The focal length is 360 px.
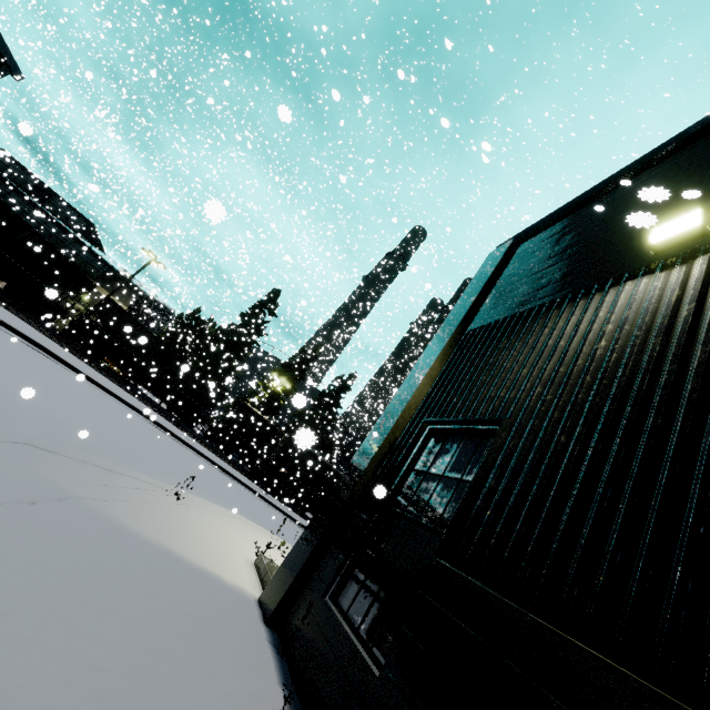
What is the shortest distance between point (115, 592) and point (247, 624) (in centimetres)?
178

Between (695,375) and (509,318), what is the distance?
2.91 meters

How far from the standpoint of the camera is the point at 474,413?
4.30 meters

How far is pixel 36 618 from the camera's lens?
82.4 inches

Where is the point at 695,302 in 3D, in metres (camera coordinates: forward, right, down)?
(2.89, 2.77, -0.43)

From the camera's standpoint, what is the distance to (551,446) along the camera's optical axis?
9.91ft

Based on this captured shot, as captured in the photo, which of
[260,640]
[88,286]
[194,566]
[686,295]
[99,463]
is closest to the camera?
[686,295]

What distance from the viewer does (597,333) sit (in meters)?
3.56

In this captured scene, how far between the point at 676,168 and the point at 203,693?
7356mm

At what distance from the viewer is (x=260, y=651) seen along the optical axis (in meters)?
3.61

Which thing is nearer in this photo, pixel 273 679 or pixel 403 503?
pixel 273 679

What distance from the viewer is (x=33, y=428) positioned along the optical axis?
5895mm

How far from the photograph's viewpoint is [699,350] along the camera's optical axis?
2.58 meters

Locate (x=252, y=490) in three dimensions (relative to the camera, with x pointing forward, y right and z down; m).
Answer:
(22.66, -6.55, 8.67)

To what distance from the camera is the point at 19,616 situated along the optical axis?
2.03 m

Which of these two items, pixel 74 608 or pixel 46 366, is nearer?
pixel 74 608

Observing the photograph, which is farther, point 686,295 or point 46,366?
point 46,366

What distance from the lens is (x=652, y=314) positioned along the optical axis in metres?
3.16

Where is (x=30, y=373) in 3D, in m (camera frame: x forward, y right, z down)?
(9.60, -8.78, 0.50)

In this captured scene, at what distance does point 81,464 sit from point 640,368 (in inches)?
262

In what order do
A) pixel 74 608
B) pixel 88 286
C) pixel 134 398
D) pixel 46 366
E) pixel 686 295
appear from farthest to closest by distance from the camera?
1. pixel 88 286
2. pixel 134 398
3. pixel 46 366
4. pixel 686 295
5. pixel 74 608

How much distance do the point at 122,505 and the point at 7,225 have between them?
26.6 m

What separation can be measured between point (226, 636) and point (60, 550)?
68.0 inches
